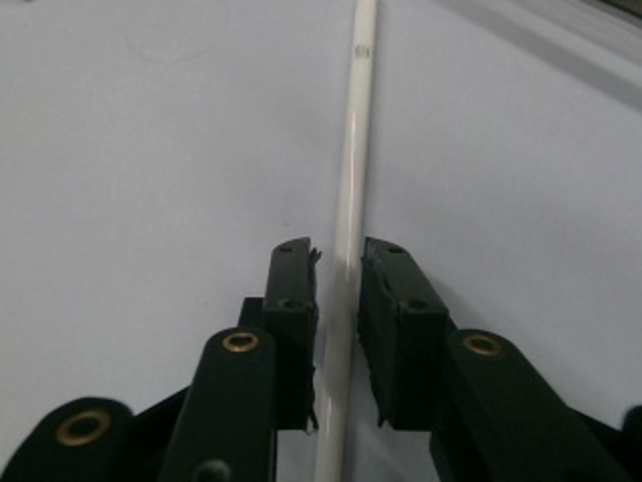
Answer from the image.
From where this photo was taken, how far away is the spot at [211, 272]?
4.7 in
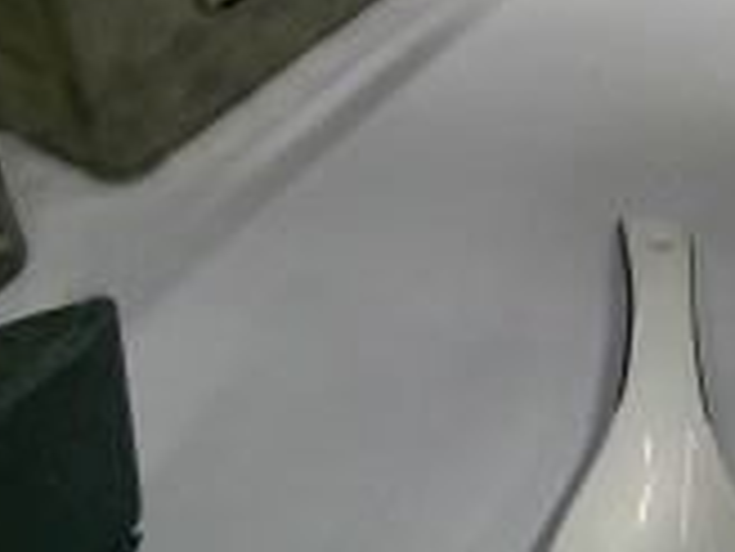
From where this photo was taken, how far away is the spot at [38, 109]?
9.7 in
